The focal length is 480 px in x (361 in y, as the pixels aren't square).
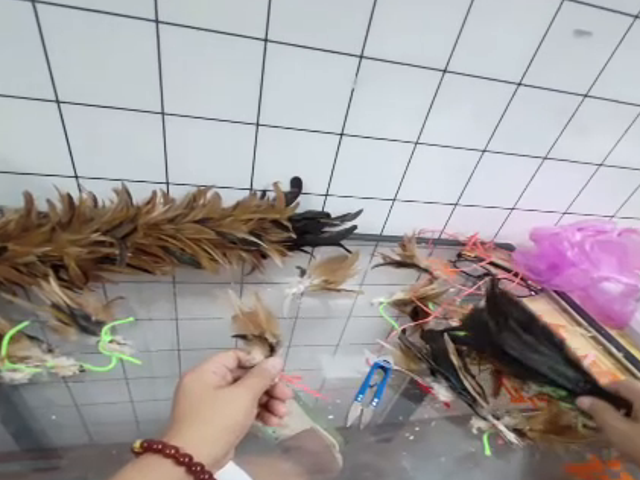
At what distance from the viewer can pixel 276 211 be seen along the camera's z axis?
61.4cm

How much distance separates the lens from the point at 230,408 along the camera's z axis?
292mm

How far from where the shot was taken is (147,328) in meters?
0.81

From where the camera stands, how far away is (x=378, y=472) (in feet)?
3.45

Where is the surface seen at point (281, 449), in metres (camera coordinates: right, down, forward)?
(-0.069, 0.459, 0.717)

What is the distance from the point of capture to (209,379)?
1.028 ft

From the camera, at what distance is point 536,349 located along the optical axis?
0.40 metres

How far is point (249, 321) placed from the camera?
36.0 centimetres

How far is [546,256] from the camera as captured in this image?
26.29 inches

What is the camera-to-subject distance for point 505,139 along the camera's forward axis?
0.68m
